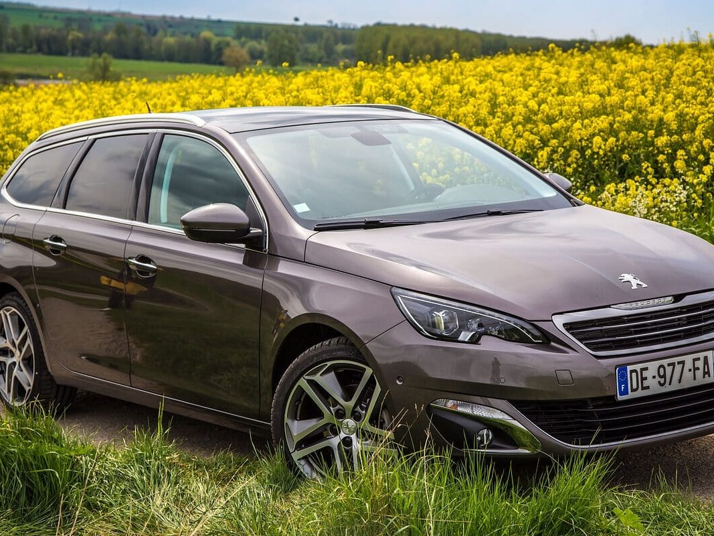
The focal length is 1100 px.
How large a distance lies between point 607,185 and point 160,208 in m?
5.09

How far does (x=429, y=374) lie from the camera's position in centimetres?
393

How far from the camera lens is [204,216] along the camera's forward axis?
4.65 m

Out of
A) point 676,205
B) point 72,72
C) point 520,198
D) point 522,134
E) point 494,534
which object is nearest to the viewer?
point 494,534

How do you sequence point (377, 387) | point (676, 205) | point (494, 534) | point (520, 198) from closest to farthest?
point (494, 534) → point (377, 387) → point (520, 198) → point (676, 205)

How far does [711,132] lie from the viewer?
31.0 ft

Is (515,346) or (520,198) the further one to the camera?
(520,198)

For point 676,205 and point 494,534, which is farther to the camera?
point 676,205

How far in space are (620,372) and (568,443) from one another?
314 mm

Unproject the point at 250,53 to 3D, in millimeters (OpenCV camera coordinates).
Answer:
(-5267, -10618, 54354)

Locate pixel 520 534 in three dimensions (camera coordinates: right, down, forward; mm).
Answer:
(503, 820, 3377)

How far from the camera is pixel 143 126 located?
576cm

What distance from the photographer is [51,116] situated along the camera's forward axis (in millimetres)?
15087

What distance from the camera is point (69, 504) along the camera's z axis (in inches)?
164

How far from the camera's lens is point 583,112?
10.6 m

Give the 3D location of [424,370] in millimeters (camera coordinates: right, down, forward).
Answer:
(243, 366, 3938)

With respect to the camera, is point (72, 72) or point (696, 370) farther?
point (72, 72)

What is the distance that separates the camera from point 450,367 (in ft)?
12.8

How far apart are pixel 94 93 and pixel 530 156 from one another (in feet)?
31.0

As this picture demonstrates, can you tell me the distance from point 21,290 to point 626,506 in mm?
3782

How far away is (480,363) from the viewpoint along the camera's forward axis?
3.88 metres

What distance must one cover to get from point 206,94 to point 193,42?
51.0 metres

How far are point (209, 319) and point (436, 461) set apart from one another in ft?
4.78
